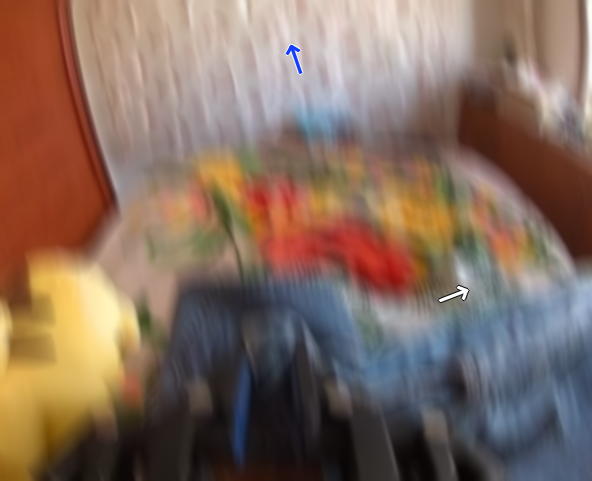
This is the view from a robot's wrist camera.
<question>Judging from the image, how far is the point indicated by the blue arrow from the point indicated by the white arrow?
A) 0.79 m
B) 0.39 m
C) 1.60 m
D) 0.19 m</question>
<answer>C) 1.60 m</answer>
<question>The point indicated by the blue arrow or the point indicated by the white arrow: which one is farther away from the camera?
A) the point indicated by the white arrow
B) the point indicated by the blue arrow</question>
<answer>B) the point indicated by the blue arrow</answer>
